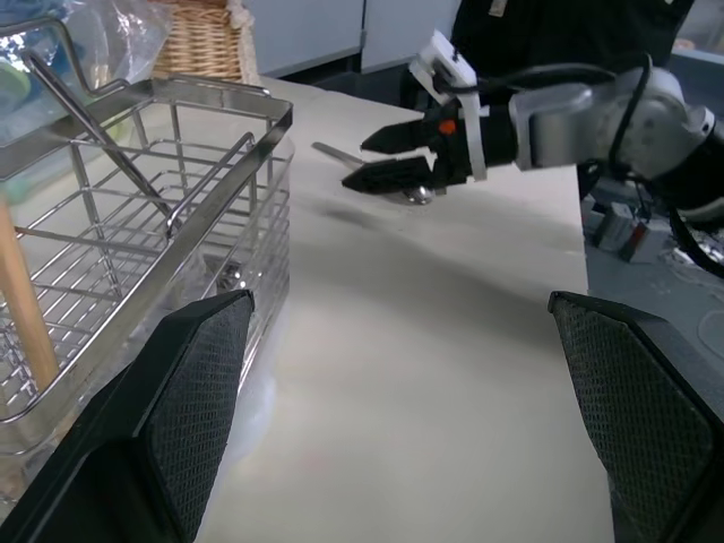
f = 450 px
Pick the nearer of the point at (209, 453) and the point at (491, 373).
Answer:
The point at (209, 453).
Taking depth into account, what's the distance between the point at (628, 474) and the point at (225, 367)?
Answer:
About 2.9 inches.
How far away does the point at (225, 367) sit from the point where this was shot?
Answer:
About 3.4 inches.
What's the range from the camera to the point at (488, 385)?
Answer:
About 11.0 inches.
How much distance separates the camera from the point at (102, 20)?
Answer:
About 18.5 inches.
